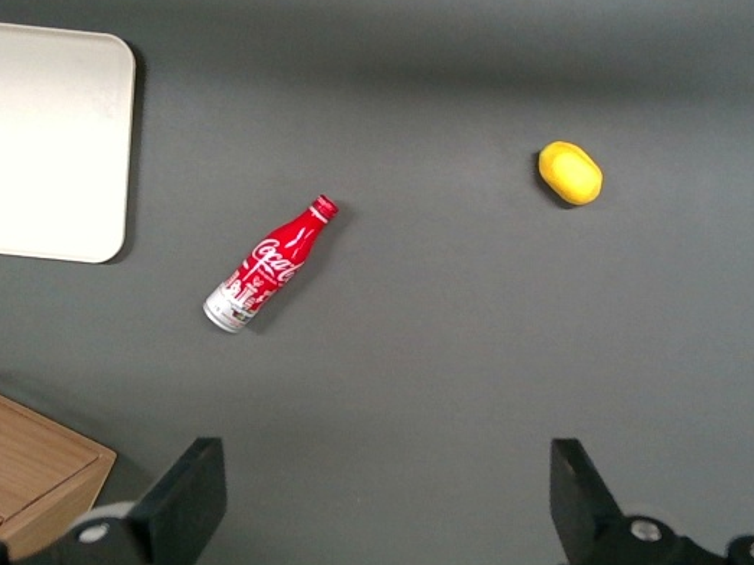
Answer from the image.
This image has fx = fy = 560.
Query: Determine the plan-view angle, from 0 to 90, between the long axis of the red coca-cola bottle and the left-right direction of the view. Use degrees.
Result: 45
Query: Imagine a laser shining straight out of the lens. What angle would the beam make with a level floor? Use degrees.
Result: 82
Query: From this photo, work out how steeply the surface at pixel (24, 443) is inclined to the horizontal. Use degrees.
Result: 87
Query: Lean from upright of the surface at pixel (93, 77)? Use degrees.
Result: 89
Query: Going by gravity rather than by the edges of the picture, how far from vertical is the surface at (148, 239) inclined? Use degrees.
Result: 90
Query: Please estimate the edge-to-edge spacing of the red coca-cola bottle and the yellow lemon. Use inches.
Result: 9.2
